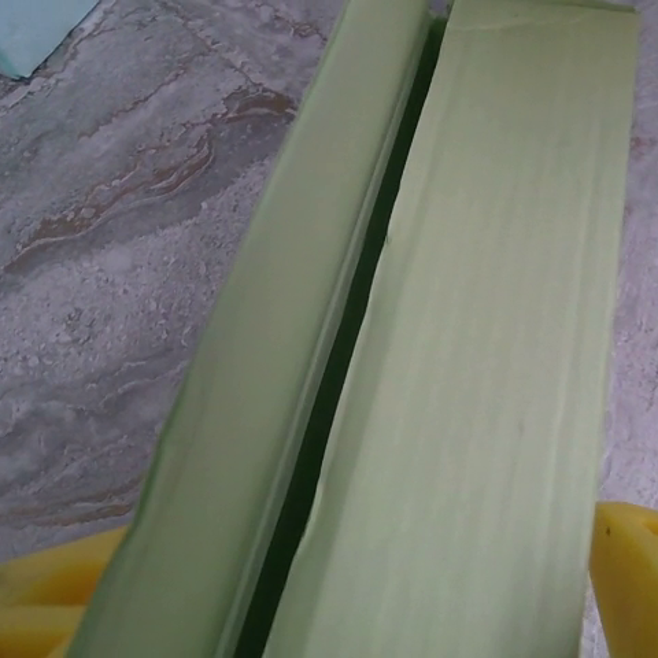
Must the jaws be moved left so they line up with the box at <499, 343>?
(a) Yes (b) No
(b) No
